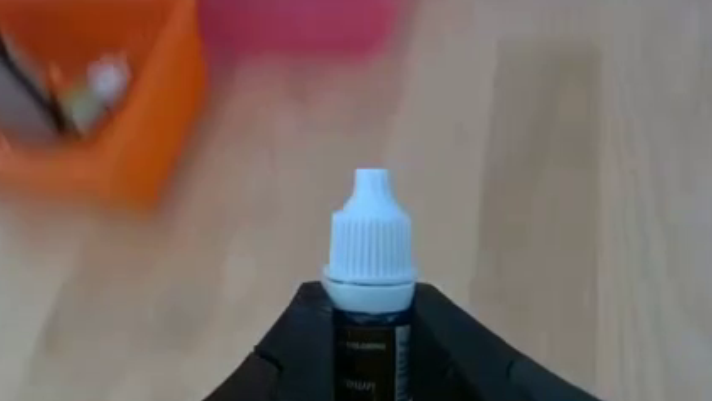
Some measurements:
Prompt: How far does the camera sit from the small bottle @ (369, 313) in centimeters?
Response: It's roughly 9.1 cm from the lens.

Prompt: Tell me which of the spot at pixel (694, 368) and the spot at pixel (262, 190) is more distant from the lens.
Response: I'd go with the spot at pixel (262, 190).

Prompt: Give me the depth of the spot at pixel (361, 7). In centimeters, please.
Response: I'd estimate 27.3 cm.

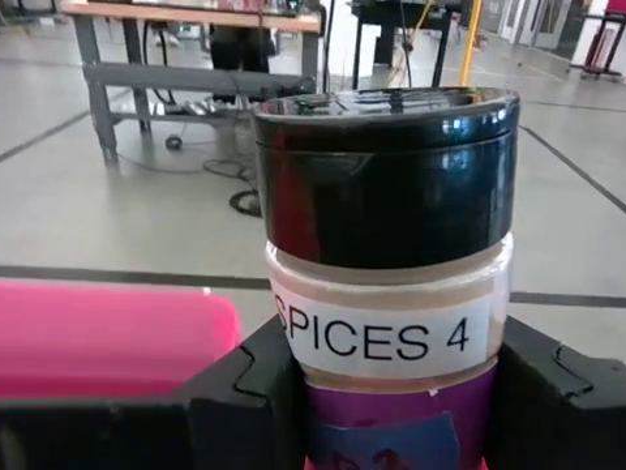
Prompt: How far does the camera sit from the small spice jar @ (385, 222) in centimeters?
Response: It's roughly 5.9 cm from the lens.

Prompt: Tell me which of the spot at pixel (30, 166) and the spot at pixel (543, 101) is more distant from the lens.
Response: I'd go with the spot at pixel (543, 101).

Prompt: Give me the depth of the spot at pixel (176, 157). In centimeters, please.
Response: I'd estimate 265.3 cm.

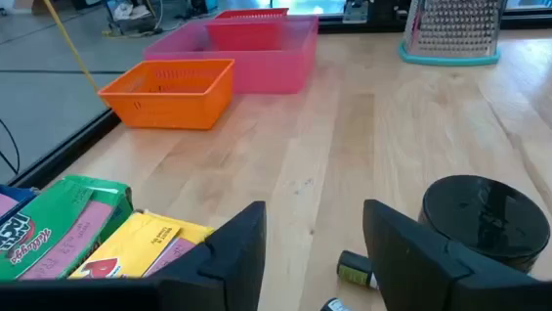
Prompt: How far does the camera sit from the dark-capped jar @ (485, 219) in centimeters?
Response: It's roughly 13.6 cm from the lens.

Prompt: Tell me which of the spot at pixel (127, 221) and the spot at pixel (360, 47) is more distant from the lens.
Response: I'd go with the spot at pixel (360, 47).

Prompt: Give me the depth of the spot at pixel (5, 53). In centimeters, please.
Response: I'd estimate 373.7 cm.

